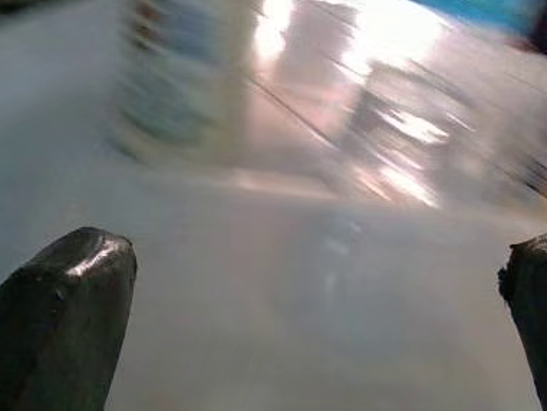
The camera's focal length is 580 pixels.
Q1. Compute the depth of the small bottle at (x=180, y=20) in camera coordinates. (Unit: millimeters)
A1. 229

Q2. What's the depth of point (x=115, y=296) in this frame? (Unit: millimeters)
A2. 87

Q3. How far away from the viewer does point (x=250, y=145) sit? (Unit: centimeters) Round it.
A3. 30

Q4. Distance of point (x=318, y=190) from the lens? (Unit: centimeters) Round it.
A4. 28

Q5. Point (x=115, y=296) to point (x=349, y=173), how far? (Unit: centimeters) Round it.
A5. 22

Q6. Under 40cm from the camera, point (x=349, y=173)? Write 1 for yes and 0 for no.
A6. 1

